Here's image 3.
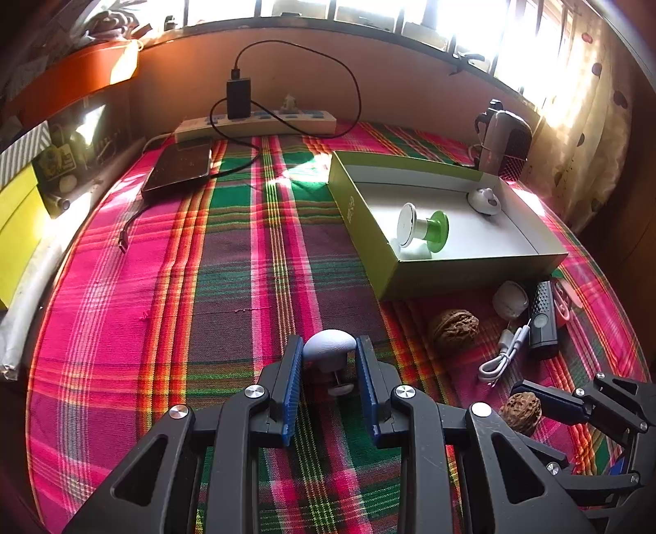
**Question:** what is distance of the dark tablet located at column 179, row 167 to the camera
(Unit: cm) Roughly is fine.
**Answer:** 22 cm

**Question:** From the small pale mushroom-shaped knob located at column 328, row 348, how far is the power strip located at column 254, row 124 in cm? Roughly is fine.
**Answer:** 35 cm

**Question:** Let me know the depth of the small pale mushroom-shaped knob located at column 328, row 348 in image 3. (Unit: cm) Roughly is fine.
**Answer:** 11 cm

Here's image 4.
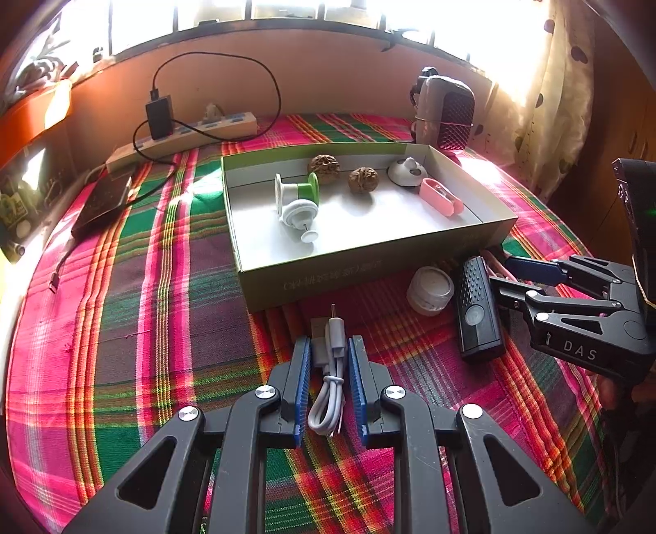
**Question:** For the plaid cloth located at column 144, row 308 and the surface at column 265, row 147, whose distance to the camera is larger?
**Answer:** The surface at column 265, row 147

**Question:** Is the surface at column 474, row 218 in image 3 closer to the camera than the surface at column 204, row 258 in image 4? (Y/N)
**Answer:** N

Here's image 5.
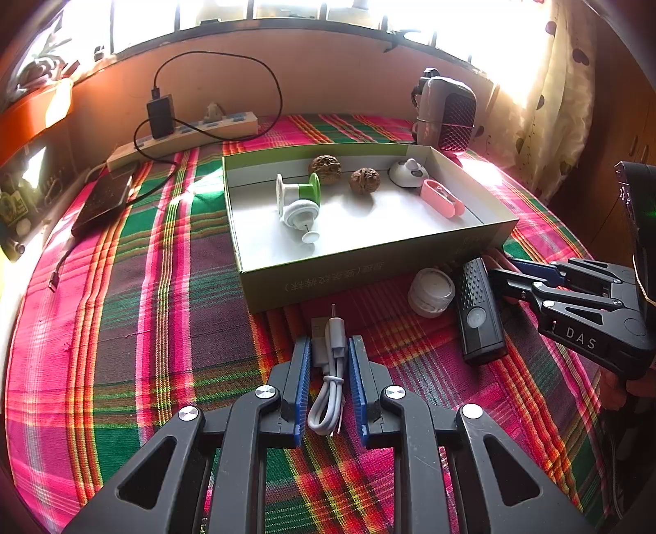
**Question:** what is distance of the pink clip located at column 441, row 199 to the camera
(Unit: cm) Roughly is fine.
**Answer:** 22 cm

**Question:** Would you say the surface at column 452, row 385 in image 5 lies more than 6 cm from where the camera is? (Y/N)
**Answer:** Y

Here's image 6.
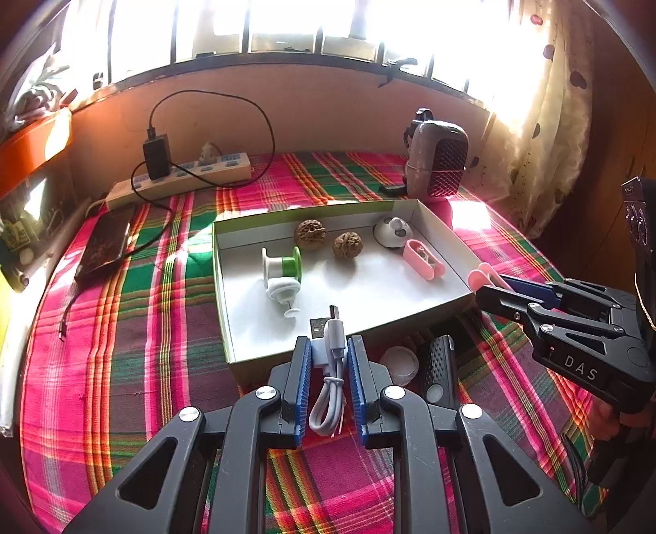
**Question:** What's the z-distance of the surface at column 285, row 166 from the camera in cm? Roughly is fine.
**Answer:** 41 cm

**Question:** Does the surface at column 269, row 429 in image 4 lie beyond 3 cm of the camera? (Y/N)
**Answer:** Y

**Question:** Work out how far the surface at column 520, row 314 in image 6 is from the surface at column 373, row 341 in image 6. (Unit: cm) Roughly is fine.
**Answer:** 10 cm

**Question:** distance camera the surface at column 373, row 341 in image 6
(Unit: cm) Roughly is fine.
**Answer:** 17 cm

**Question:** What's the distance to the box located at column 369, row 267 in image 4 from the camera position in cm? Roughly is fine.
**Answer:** 15 cm

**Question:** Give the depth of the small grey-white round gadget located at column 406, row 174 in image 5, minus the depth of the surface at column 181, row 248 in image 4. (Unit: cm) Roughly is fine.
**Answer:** 7 cm

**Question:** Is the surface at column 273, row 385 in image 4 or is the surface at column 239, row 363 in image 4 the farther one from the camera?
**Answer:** The surface at column 239, row 363 in image 4

